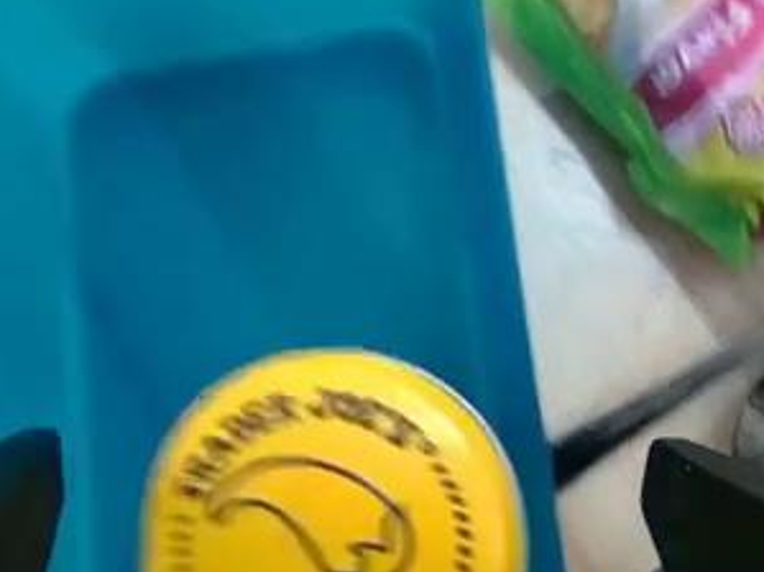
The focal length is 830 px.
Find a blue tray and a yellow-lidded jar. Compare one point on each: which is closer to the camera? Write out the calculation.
Blue tray: at (208, 172), depth ≈ 23.4 cm
Yellow-lidded jar: at (333, 560), depth ≈ 9.9 cm
Depths: 9.9 < 23.4
Closer: yellow-lidded jar
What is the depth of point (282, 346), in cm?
22.4
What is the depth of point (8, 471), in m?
0.091
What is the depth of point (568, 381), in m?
0.210
